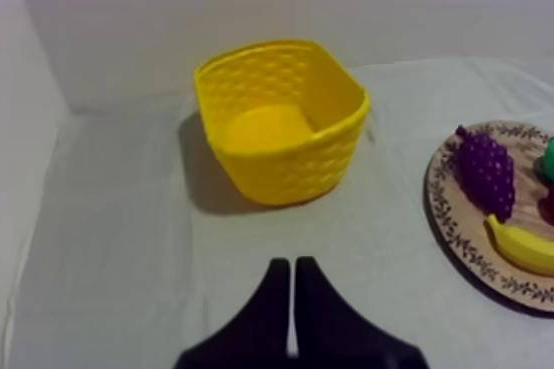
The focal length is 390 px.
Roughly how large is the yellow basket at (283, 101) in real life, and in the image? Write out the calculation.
Real span ≈ 18.4 cm
Edges: (208, 140), (368, 100)
Apparent span = √((368 − 208)² + (140 − 100)²) = 165 px
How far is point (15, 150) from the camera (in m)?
0.48
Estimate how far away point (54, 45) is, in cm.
57.5
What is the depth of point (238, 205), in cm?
49.1
